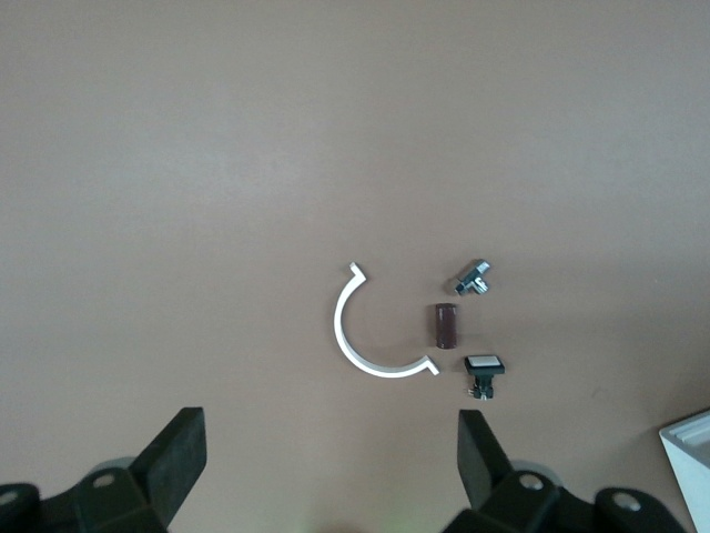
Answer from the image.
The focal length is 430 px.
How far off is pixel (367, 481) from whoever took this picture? 667 millimetres.
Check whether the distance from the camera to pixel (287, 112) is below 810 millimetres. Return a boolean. True
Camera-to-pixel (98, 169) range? 604 millimetres.
